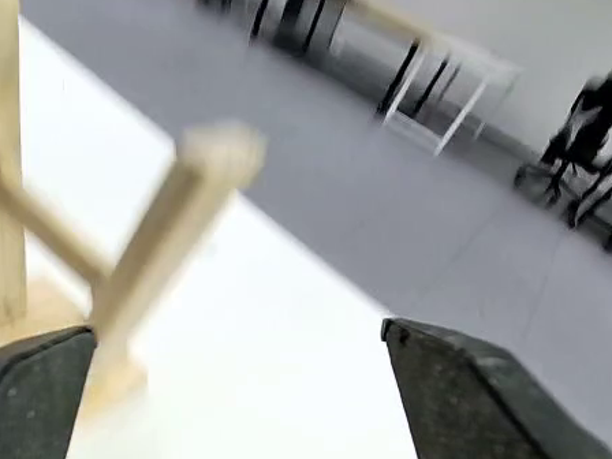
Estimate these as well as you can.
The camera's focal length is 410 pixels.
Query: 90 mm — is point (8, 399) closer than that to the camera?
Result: yes
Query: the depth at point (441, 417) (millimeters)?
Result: 76
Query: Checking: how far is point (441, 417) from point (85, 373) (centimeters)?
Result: 7.8
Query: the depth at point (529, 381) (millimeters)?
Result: 66
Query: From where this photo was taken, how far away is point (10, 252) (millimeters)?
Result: 234
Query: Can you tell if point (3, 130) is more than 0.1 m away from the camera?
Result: yes
